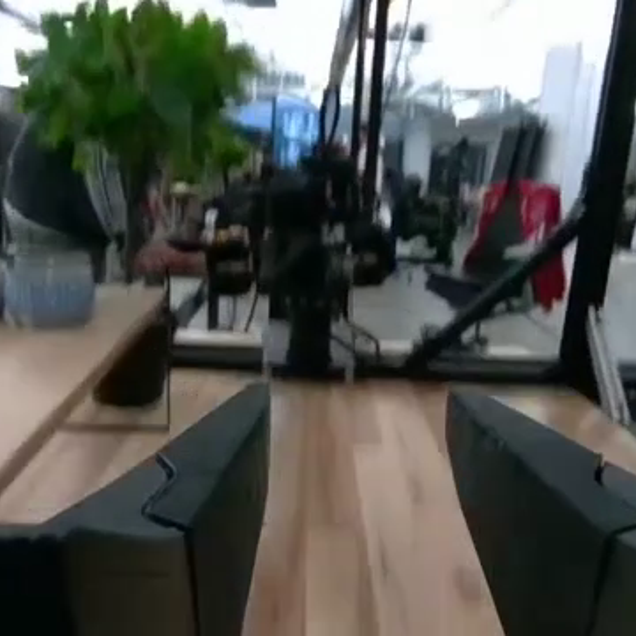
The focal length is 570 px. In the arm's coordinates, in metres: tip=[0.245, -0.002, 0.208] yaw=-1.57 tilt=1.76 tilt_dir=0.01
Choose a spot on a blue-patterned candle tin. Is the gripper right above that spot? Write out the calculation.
Blue-patterned candle tin: pixel (50, 281)
Spot straight below the gripper: below the picture
Gap right in the picture: about -0.196 m
Gap up in the picture: about 0.290 m
Picture right, in the arm's axes = (cos(yaw), sin(yaw)) = (cos(-1.57), sin(-1.57)) = (0.001, -1.000)
Picture up, in the arm's axes = (-sin(yaw), cos(yaw)) = (1.000, 0.001)
Move = gap right * picture right + gap up * picture up = -0.196 * (0.001, -1.000) + 0.290 * (1.000, 0.001) = (0.290, 0.196) m
Target = tip + move = (0.245, -0.002) + (0.290, 0.196) = (0.535, 0.194) m
Distance to move = sqrt(0.290^2 + 0.196^2) = 0.350 m
Lined up (within 0.02 m)? 0.350 >= 0.02, so no
